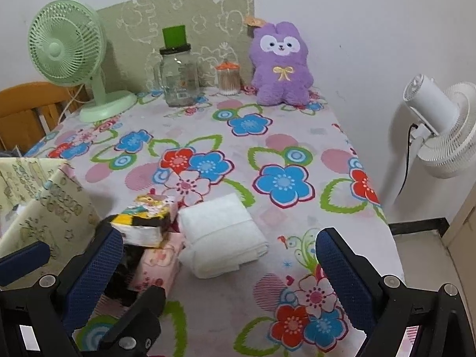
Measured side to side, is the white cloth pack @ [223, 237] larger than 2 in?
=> Yes
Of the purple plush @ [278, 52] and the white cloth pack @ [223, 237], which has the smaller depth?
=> The white cloth pack is closer to the camera.
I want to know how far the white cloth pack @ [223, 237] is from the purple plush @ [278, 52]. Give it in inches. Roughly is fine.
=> Somewhere around 17 in.
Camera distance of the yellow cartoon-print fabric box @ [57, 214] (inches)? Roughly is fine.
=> It's 8 in away.
